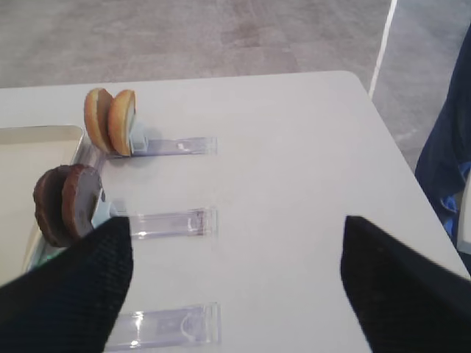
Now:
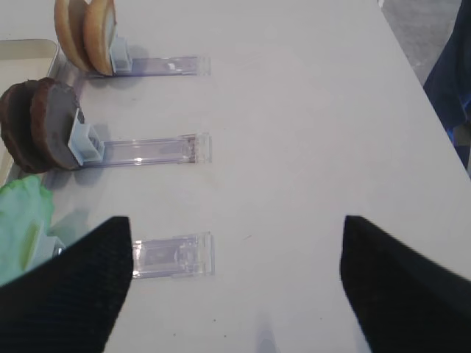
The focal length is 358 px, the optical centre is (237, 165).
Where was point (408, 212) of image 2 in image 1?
hidden
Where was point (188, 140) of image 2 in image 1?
[197, 213]
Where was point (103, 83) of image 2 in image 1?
[121, 162]
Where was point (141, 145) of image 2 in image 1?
[154, 219]
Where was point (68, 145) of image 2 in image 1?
[91, 221]
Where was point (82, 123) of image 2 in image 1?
[104, 201]
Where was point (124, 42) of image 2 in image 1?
[142, 127]
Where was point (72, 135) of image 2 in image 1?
[95, 213]
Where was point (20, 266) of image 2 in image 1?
hidden
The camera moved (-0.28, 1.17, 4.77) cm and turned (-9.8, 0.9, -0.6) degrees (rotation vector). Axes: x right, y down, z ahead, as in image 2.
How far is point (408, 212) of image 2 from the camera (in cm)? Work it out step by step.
Match in image 1: hidden, so can't triangulate
Depth by eye ≈ 35.8 cm
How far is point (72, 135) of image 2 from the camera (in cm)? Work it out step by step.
Match in image 1: (95, 213)
Lens distortion: small
Corrected for the turn = (95, 213) rotated by (9.8, -0.9, 0.6) degrees = (89, 150)
Parallax in x = 89 - 72 = 17 px
Pixels from centre = 89 - 237 = -148 px
Depth = (focal length · move right - pixels from centre · move ahead) / parallax = (358 · (-0.28) - (-148) · 4.77) / 17 = (-100.24 - (-705.96)) / 17 = 605.72 / 17 = 35.6 cm
